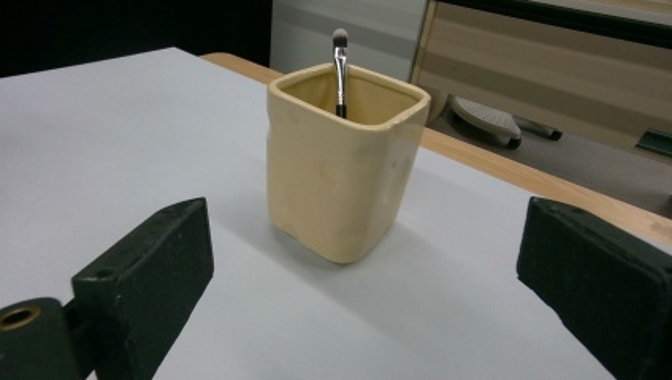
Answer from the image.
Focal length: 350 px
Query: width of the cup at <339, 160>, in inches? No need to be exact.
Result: 4 inches
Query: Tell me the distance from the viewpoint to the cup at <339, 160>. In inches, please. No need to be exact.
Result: 7 inches
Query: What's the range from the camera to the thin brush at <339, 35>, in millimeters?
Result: 236 millimeters
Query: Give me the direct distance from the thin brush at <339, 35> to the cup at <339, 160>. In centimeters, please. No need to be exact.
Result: 11 centimeters
